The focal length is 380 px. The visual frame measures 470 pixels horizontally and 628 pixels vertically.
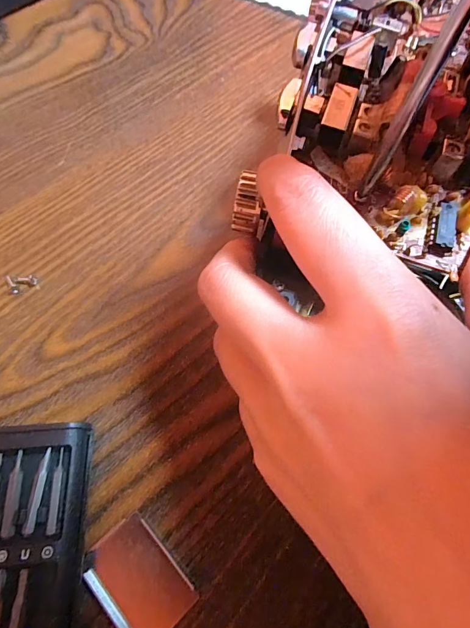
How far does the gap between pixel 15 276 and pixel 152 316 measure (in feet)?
0.219

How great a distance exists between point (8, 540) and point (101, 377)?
0.061 metres

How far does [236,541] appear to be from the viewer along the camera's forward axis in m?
0.137

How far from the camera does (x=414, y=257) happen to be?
0.396 feet

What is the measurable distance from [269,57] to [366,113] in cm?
17.0

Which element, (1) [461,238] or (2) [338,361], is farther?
(1) [461,238]

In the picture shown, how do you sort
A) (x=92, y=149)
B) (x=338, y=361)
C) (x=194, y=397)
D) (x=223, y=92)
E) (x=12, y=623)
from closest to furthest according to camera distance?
1. (x=338, y=361)
2. (x=12, y=623)
3. (x=194, y=397)
4. (x=92, y=149)
5. (x=223, y=92)

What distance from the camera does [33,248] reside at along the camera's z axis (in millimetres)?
189

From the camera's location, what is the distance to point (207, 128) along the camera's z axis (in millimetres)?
229

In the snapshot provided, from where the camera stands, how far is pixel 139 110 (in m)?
0.233

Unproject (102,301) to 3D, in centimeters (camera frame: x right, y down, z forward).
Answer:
(-6.0, -0.5, 17.8)

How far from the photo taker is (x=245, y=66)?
0.836ft

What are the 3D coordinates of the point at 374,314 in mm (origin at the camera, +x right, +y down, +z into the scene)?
(28, 0, 75)

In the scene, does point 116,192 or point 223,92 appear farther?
point 223,92

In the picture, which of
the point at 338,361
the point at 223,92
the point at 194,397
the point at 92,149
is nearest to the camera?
the point at 338,361

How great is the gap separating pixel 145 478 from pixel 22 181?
0.165 m

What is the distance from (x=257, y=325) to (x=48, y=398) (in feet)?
0.356

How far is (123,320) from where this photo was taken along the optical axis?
175 millimetres

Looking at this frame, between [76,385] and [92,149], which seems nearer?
[76,385]

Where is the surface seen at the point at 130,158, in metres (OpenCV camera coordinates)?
(-0.058, -0.087, 0.216)

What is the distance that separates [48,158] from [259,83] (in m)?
0.140

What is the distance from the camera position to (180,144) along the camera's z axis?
22.2 centimetres

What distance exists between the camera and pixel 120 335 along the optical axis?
0.171 metres
